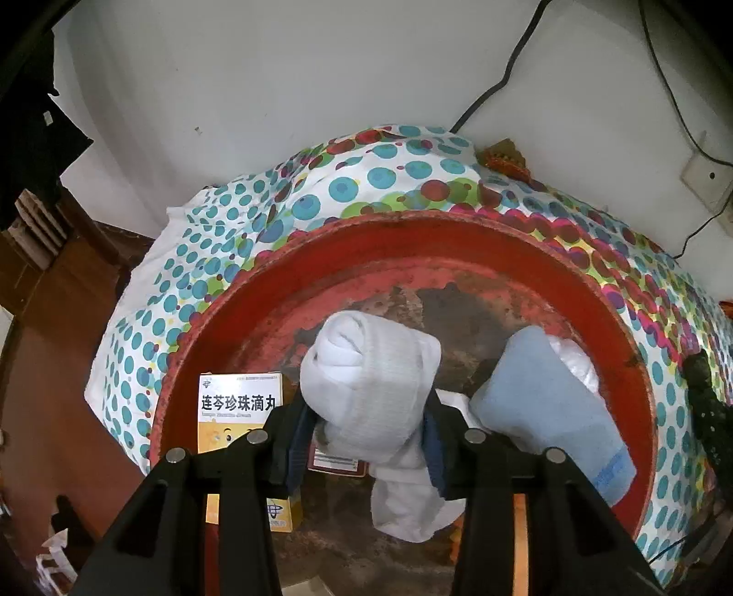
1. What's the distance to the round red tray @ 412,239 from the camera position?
19.3 cm.
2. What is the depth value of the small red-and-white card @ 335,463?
12.0 cm.
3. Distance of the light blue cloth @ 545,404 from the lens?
9.8 cm.
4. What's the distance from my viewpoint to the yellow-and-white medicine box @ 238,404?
13.0 cm.
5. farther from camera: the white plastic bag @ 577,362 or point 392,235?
Point 392,235.
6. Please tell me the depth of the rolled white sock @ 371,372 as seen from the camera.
8.4 cm.
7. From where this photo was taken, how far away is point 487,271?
20.2 cm.
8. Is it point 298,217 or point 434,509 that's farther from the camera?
Point 298,217.
